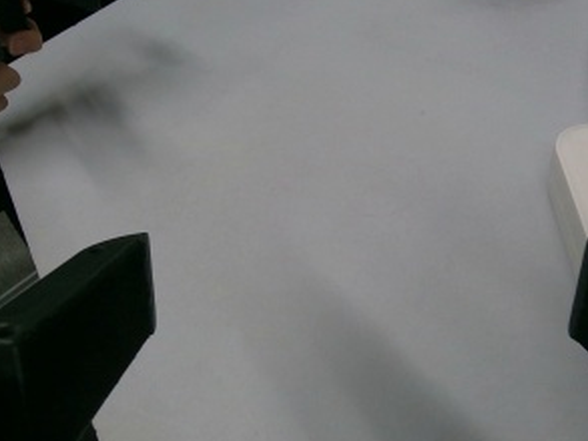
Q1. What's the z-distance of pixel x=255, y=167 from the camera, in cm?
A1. 25.8 centimeters

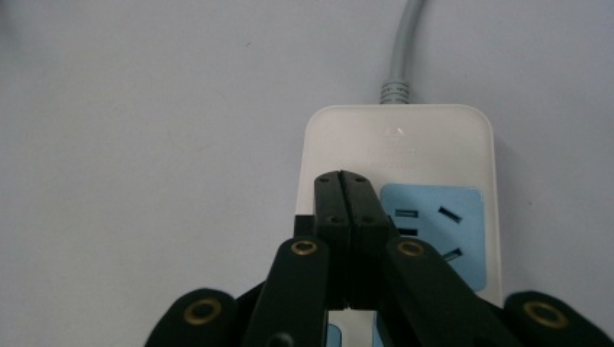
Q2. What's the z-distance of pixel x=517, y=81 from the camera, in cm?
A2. 14.3 centimeters

